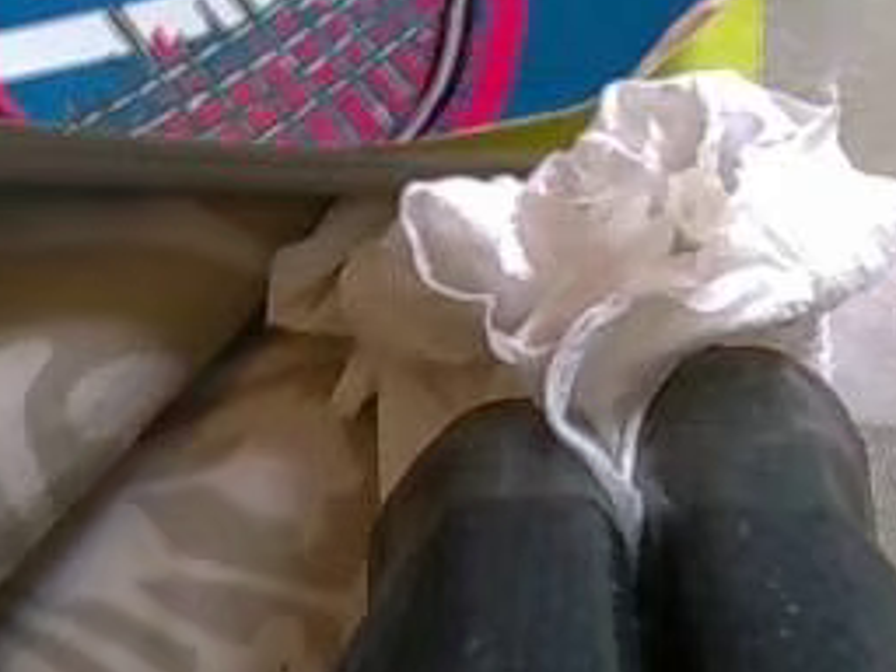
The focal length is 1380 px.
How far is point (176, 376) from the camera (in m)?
0.10
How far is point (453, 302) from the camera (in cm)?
9.8
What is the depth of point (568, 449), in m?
0.09
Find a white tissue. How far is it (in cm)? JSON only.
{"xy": [705, 218], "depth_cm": 9.5}
